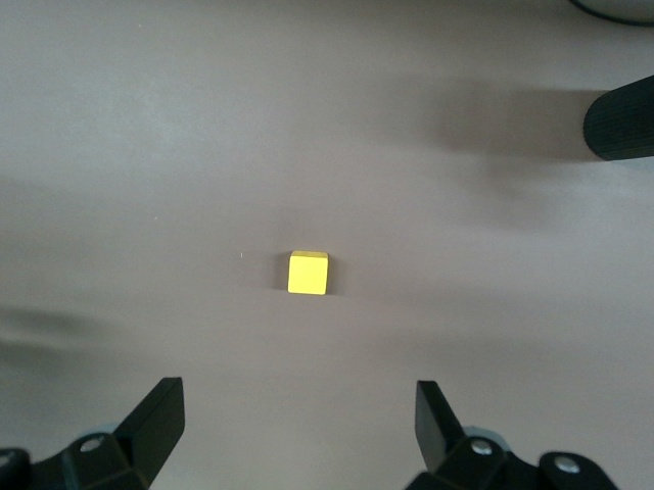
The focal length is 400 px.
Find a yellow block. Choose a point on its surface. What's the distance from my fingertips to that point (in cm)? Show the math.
Where the fingertips would meet: pixel (303, 390), depth ~ 16.4 cm
Yellow block: pixel (308, 265), depth ~ 52.0 cm
Forward = object depth - fingertip depth = 52.0 - 16.4 = 35.6 cm
Right of the fingertips ~ -1.7 cm
Down from the fingertips ~ -3.4 cm
Straight-line distance = sqrt(forward**2 + right**2 + down**2) = sqrt(35.6**2 + (-1.7)**2 + (-3.4)**2) = 35.8 cm
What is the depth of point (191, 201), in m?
0.554
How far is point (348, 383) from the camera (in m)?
0.596
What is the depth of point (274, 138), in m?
0.544
